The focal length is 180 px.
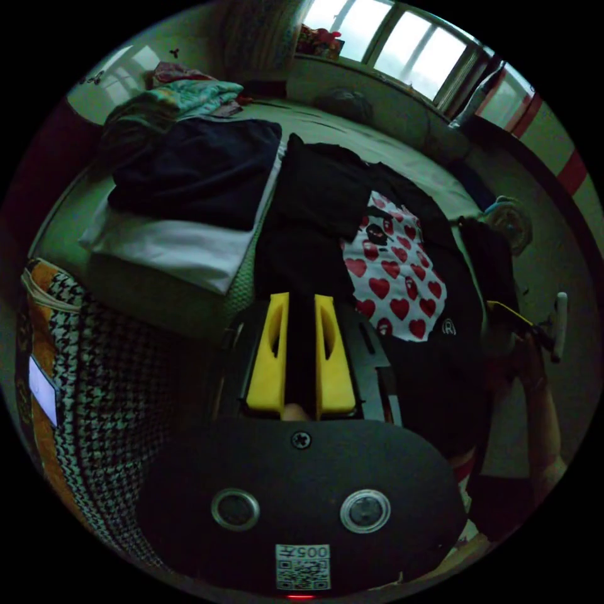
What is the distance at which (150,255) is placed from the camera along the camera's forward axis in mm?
238

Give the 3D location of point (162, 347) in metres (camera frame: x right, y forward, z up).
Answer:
(-0.540, 0.528, -0.152)

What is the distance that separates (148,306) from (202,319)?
125 mm

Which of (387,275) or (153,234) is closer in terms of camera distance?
(153,234)

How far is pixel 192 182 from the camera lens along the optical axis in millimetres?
264

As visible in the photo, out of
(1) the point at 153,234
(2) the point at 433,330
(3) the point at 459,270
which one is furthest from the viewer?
(3) the point at 459,270

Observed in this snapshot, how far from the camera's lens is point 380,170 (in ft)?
1.835

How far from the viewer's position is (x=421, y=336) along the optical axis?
356 mm

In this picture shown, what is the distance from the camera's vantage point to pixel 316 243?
1.187 ft

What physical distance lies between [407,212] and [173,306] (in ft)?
2.334

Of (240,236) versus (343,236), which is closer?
(240,236)

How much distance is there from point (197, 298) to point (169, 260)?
86 mm

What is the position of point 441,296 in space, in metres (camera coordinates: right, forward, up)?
(0.368, 0.393, 0.029)

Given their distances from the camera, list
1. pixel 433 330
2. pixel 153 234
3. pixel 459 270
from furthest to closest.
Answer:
pixel 459 270 → pixel 433 330 → pixel 153 234

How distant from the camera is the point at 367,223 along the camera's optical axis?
0.420 m

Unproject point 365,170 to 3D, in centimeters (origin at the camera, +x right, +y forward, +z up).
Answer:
(22.2, 51.6, 50.4)

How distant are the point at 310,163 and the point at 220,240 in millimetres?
377

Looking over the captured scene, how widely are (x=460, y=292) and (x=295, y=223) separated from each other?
530 millimetres

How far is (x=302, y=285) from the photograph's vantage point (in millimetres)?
327

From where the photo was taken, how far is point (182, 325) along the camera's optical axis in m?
0.299

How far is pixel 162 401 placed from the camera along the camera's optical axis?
0.511 meters

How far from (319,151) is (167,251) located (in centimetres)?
57.2

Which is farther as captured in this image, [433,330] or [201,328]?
[433,330]
